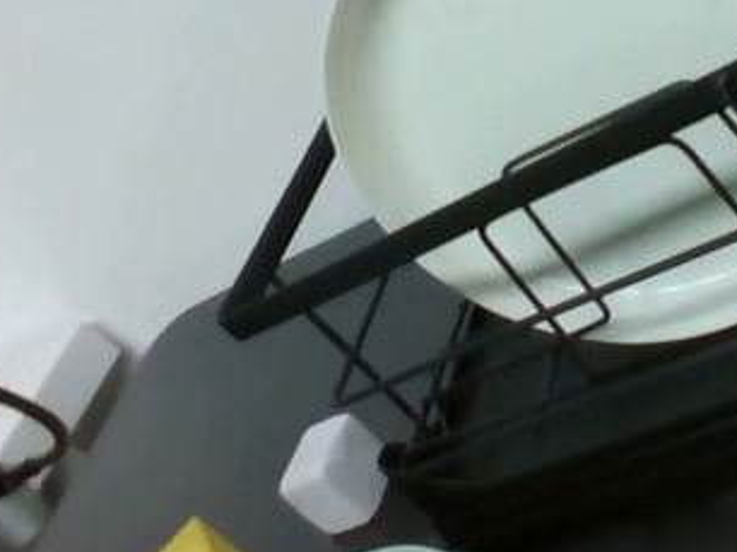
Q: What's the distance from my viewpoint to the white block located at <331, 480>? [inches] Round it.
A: 24 inches
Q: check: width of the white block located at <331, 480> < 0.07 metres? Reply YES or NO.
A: YES
